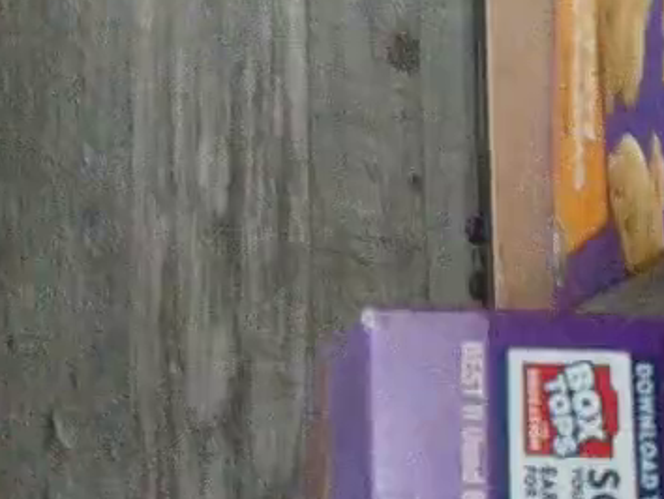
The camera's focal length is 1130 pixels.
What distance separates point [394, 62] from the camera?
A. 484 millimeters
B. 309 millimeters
A.
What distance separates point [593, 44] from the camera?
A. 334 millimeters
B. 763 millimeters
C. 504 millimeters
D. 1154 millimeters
A.
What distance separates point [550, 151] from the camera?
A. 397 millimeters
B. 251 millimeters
A.
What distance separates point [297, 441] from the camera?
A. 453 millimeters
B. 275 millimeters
A.
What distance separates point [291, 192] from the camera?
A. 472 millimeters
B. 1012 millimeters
A.
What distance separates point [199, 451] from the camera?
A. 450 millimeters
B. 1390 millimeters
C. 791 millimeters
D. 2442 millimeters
A.
